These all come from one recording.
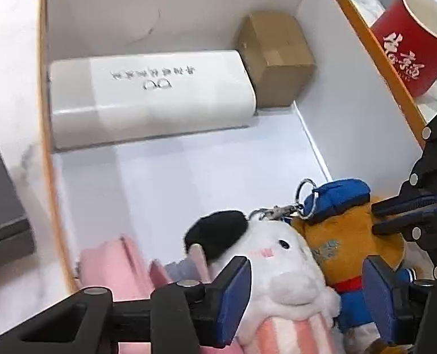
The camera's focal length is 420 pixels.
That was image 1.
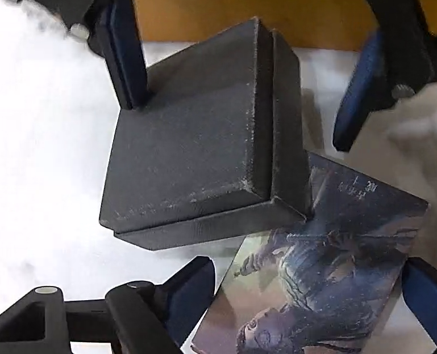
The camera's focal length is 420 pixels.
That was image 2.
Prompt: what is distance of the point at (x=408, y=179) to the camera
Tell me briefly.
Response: I'd estimate 157 mm.

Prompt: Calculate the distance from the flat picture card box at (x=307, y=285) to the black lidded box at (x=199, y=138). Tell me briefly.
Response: About 58 mm, straight-line.

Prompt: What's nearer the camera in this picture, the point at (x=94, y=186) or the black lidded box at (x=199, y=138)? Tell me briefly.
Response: The black lidded box at (x=199, y=138) sits closer.

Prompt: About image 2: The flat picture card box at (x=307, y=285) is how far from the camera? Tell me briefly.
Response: About 132 mm.

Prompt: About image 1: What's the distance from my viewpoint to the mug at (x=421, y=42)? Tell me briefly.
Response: It's roughly 345 mm from the lens.

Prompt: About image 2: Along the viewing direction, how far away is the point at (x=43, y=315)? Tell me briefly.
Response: 93 mm, roughly.

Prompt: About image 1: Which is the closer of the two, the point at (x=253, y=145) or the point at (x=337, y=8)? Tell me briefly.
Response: The nearer one is the point at (x=337, y=8).

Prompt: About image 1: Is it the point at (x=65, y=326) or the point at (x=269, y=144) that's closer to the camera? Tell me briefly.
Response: The closer one is the point at (x=65, y=326).

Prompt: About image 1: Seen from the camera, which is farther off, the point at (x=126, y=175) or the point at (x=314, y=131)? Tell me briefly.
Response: I think the point at (x=314, y=131).

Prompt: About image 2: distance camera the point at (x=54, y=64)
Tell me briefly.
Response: Approximately 255 mm.

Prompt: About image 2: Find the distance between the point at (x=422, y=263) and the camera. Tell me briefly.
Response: I'd say 123 mm.

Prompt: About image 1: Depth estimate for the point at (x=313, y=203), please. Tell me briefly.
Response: Roughly 258 mm.

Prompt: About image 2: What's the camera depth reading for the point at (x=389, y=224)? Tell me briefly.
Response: The camera is 130 mm from the point at (x=389, y=224).

